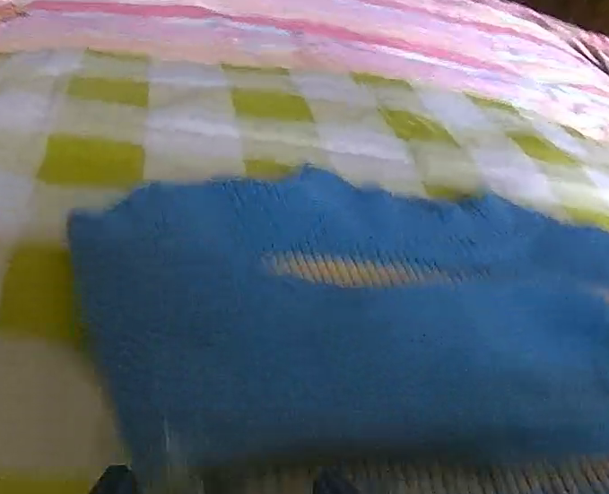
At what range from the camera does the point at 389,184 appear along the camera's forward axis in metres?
0.401

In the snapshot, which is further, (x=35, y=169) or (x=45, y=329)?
(x=35, y=169)

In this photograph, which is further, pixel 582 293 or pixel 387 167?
pixel 387 167

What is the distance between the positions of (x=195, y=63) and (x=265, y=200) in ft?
0.816

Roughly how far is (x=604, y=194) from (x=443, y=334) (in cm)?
28.7

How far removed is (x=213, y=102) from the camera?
0.448 meters

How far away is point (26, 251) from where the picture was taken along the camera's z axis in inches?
10.41

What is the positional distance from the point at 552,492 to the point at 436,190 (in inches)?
8.82

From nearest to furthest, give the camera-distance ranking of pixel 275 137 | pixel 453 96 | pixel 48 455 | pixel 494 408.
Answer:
pixel 48 455, pixel 494 408, pixel 275 137, pixel 453 96

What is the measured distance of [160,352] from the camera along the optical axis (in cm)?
22.6

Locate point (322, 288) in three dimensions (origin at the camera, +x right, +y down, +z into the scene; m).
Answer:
(0.008, 0.017, 0.279)

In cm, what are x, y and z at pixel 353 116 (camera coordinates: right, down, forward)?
(3.6, -9.4, 47.7)

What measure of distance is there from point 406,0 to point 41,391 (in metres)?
0.884

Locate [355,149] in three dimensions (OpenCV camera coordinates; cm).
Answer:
(3.4, -6.3, 43.1)

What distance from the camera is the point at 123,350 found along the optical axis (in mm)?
221

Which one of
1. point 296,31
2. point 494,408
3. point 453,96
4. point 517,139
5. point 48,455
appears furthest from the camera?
point 296,31

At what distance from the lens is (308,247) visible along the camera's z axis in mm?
302

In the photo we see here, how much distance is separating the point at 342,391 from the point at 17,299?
0.127 meters

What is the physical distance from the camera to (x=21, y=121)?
0.363 m

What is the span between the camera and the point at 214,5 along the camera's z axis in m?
0.709

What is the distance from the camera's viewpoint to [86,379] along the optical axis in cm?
21.8

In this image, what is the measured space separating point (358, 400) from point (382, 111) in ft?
1.025

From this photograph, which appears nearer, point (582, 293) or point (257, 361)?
point (257, 361)
